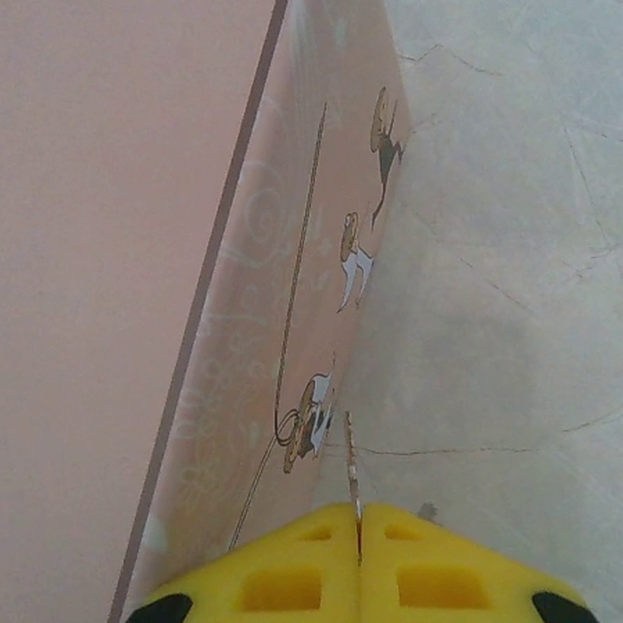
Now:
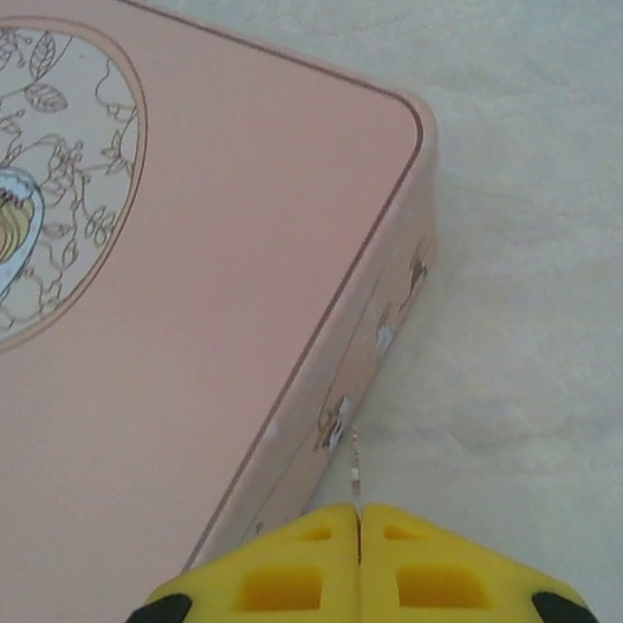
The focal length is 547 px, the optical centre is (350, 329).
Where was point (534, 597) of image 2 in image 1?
on the gripper
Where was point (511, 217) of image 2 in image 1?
out of view
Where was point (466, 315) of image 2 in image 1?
out of view
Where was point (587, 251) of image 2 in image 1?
out of view
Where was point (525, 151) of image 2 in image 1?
out of view
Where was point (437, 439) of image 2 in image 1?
out of view
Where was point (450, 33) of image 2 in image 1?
out of view
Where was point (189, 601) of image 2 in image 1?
on the gripper
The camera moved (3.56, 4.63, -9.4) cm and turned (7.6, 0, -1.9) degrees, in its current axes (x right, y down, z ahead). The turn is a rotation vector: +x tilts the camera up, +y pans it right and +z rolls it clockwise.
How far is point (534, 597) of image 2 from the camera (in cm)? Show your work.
In image 1: it moves with the camera, so can't triangulate
Estimated depth ≈ 6.2 cm
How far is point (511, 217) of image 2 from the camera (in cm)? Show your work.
In image 1: out of view, so can't triangulate
Estimated depth ≈ 22.1 cm
